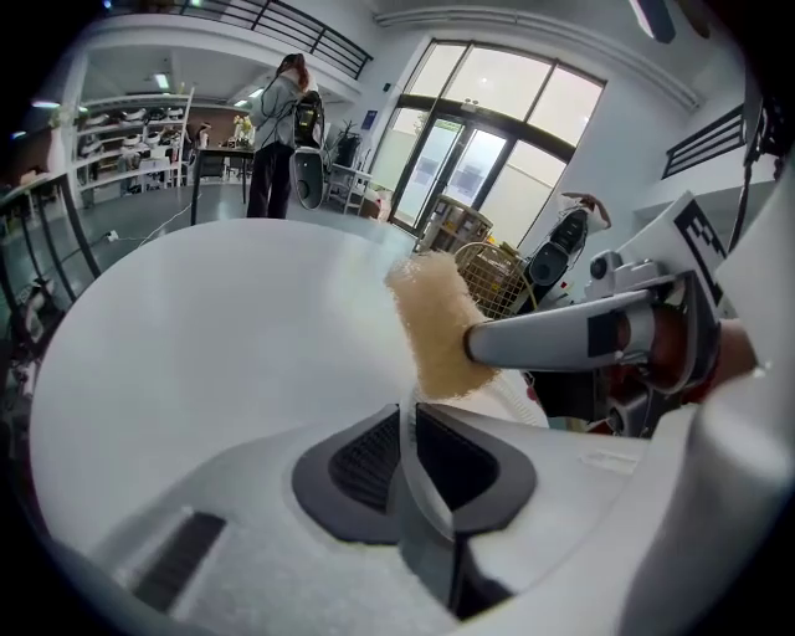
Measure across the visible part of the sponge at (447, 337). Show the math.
Real size ~ 9.3 cm
Endpoints: (421, 254), (465, 394)
Size in pixels = sqrt((465 - 421)**2 + (394 - 254)**2) = 147 px
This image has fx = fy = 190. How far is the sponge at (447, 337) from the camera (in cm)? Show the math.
Depth = focal length * real size / size in pixels = 190 * 9.3 / 147 = 12.0 cm
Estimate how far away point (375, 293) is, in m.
0.231
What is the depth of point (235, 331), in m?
0.115
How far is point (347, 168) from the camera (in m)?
2.769
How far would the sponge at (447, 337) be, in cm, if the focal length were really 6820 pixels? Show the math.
Depth = focal length * real size / size in pixels = 6820 * 9.3 / 147 = 431.5 cm
